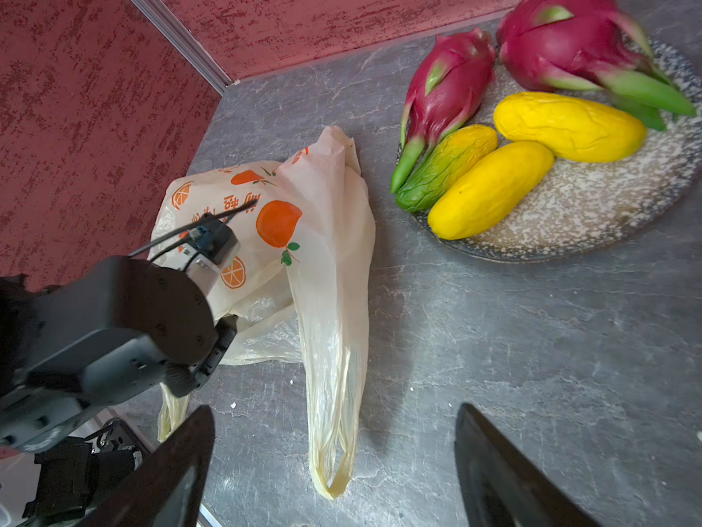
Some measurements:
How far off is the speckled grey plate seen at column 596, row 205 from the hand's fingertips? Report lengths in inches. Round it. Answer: 13 in in a straight line.
